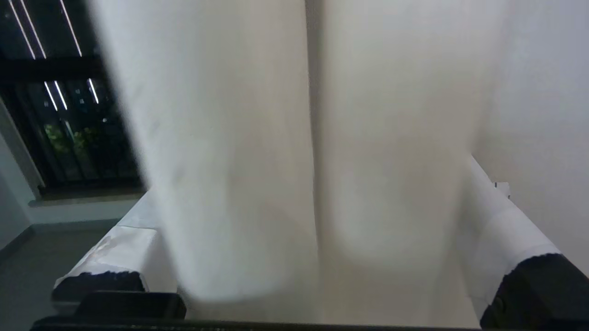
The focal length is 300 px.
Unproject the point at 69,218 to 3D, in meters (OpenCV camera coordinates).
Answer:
(-1.651, 0.368, 2.158)

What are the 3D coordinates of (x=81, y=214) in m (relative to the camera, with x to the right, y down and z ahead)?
(-1.553, 0.336, 2.145)

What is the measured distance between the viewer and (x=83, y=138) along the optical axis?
2.011 m

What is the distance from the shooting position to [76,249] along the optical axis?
6.415 feet

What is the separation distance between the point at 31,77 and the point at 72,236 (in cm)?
107.6

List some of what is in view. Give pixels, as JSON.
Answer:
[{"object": "curtains", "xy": [258, 151]}]

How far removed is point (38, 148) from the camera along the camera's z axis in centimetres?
199.1

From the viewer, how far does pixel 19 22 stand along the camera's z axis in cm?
169.1

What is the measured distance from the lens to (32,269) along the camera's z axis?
1.837m

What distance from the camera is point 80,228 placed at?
2.145m

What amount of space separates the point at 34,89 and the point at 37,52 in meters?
0.235

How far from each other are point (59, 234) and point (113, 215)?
0.384 meters

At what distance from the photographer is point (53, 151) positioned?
2.039 m

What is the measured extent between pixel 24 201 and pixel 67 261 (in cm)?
62.6

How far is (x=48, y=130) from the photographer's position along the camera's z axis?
196.2 centimetres
